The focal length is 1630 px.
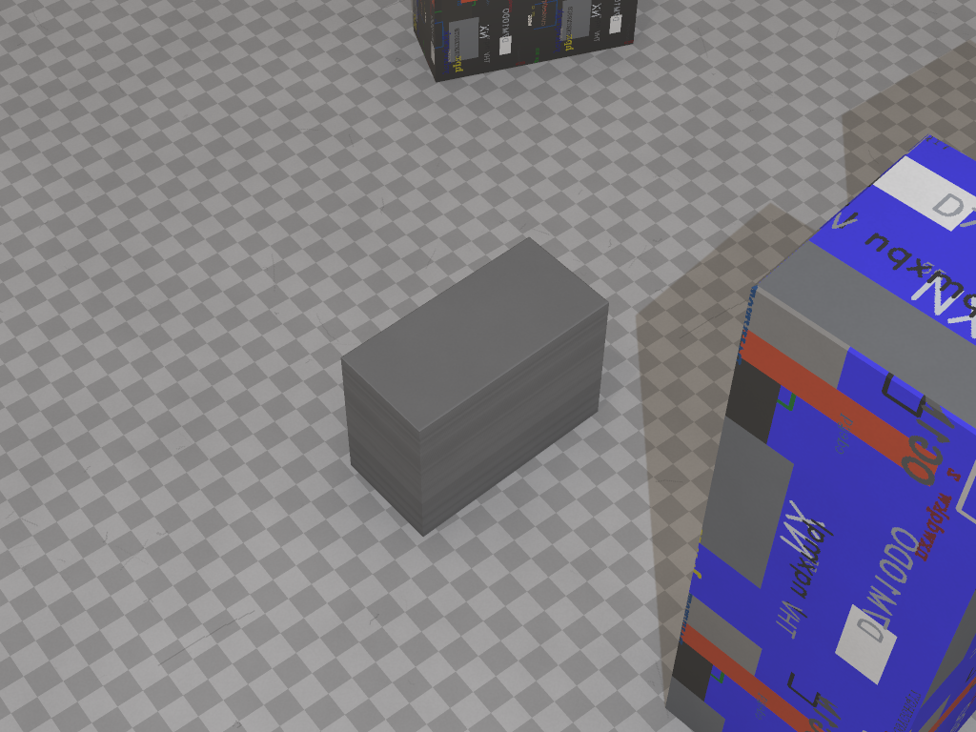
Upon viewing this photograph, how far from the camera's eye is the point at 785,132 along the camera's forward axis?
69.8 centimetres

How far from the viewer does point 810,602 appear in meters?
0.426

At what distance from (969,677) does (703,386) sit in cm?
17.8

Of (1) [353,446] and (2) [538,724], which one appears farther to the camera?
(1) [353,446]

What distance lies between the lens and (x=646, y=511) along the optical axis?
0.575 m

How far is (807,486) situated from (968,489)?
5.1cm

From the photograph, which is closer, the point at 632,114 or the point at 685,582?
the point at 685,582

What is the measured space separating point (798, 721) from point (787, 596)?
0.179ft

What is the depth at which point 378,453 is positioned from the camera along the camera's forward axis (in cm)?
55.7

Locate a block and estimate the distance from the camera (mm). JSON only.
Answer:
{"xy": [474, 383], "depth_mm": 531}

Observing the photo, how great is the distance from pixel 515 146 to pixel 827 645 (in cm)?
31.8

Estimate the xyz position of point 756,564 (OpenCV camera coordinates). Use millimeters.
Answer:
(72, 53, 435)

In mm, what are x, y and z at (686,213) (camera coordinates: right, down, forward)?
(81, -63, 667)

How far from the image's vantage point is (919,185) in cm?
38.8

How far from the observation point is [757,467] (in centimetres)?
40.8

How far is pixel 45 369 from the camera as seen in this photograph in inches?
24.10

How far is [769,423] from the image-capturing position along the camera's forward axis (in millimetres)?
393
